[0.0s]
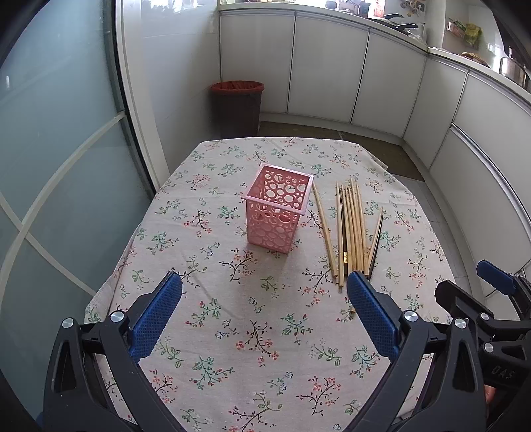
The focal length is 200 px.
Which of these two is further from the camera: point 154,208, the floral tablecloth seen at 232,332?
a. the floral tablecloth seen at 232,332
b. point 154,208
b
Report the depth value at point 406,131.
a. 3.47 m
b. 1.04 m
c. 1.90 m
b
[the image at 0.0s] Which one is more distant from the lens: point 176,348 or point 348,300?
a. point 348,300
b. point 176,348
a
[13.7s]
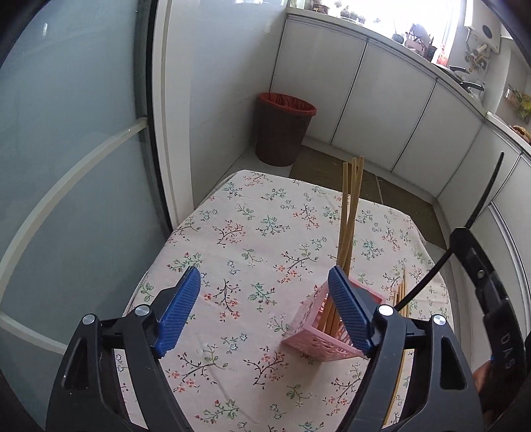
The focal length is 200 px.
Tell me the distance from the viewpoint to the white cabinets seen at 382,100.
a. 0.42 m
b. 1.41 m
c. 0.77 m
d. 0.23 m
c
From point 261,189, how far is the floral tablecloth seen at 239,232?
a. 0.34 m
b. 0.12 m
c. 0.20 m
b
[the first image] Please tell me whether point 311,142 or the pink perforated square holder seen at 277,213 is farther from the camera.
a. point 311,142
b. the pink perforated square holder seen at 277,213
a
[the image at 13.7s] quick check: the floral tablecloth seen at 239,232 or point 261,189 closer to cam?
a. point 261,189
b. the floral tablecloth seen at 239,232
b
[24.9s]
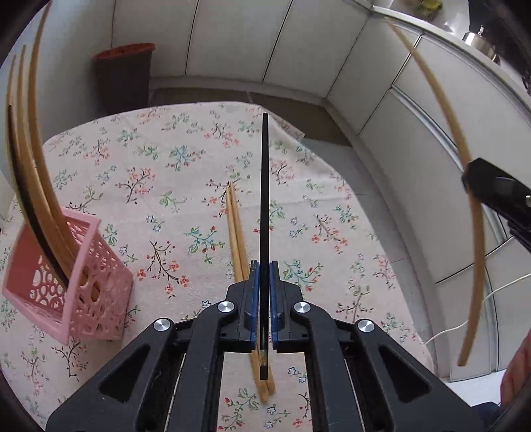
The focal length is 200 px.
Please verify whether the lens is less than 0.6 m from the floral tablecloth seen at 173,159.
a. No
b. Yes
b
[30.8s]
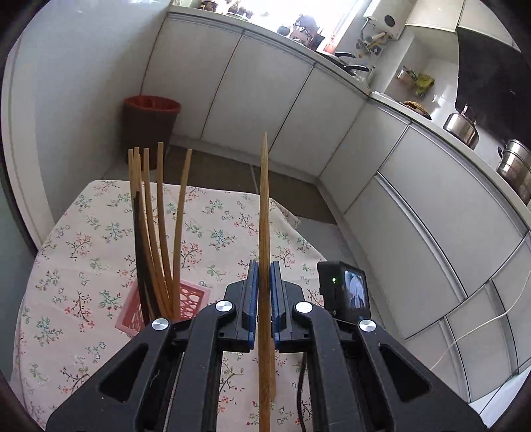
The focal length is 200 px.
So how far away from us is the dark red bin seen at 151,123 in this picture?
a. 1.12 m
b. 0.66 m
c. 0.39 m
b
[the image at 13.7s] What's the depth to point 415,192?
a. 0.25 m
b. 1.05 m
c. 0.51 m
b
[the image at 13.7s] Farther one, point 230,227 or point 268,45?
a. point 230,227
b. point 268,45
b
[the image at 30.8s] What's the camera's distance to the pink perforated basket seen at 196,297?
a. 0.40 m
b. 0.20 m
b
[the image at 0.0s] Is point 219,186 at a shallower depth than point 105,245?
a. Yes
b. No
b
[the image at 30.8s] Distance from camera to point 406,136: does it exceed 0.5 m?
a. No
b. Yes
b
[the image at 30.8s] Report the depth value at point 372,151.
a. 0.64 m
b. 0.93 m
b
